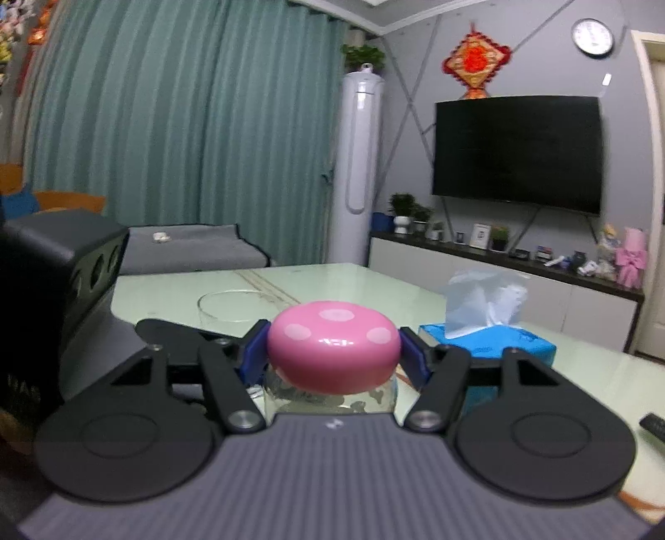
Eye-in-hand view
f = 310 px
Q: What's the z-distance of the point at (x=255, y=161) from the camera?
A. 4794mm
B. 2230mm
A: B.
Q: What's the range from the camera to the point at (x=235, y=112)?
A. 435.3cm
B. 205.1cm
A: B.
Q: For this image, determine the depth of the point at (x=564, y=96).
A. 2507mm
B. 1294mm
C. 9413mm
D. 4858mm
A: B.
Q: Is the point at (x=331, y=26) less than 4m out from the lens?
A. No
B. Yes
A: B.
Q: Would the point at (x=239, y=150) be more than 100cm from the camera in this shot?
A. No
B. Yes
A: B.
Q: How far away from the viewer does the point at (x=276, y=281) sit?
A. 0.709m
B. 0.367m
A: A.
